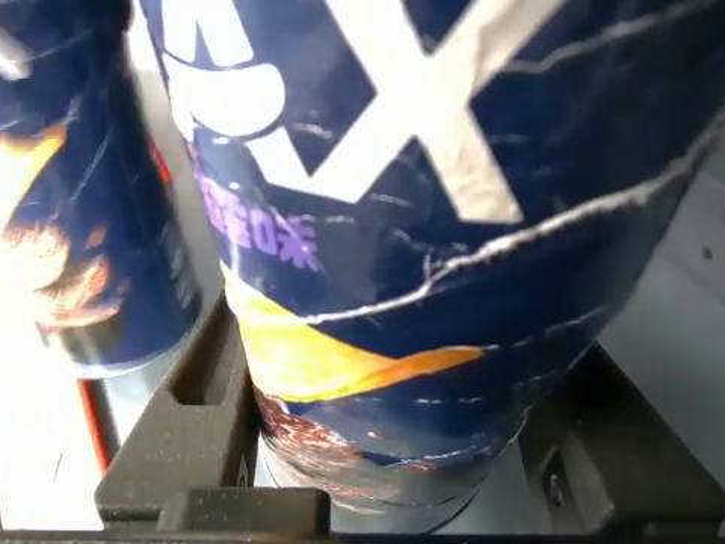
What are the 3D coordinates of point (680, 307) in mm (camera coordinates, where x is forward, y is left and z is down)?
(258, -164, 18)

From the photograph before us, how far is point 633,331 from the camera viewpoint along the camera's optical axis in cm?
25.4

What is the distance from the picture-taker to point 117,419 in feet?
0.769

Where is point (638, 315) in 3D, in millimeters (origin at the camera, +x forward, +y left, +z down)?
(259, -143, 22)

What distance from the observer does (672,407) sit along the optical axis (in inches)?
8.97

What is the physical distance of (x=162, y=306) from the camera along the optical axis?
17.2 cm

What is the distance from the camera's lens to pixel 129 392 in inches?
9.61

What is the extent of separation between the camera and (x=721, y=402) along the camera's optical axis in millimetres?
226

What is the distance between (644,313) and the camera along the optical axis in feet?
0.850

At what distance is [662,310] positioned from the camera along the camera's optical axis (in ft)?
0.849
